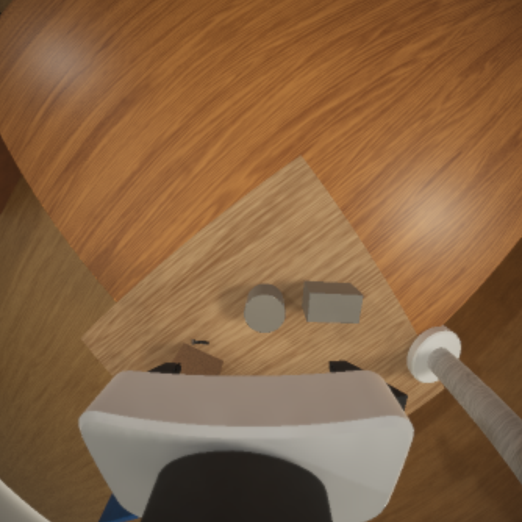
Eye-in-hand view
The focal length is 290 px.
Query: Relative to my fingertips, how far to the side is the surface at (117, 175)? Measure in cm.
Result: 19.1 left
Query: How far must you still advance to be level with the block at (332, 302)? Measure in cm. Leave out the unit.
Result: 16.0
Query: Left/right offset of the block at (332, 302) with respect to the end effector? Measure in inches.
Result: 3.0 right
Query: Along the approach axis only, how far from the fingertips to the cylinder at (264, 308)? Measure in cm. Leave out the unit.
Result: 16.5
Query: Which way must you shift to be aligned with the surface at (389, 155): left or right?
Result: right
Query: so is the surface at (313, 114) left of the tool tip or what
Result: no
